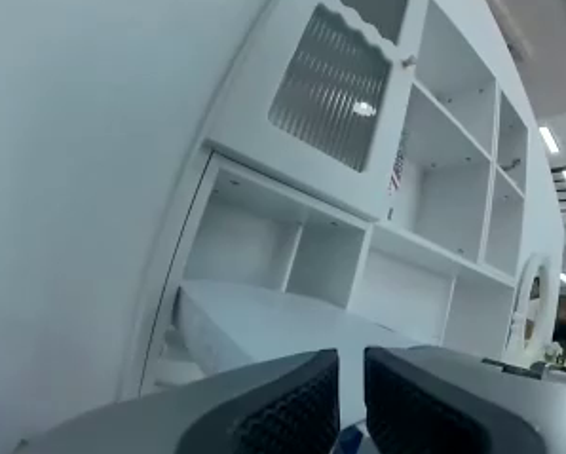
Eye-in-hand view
the spot at pixel (452, 76) range from camera - 30.7 inches.
Euclidean the spot at pixel (168, 378)–the spot at pixel (452, 76) - 45.8 inches.
larger camera distance the spot at pixel (384, 287) or the spot at pixel (306, 168) - The spot at pixel (384, 287).
the spot at pixel (268, 42) observed depth - 14.7 inches.
depth diff the spot at pixel (451, 12) - the spot at pixel (270, 52) - 25.8 inches.
the spot at pixel (168, 378) depth from viewpoint - 21.7 inches.
the spot at pixel (384, 287) → the spot at pixel (268, 42) length - 28.1 inches.
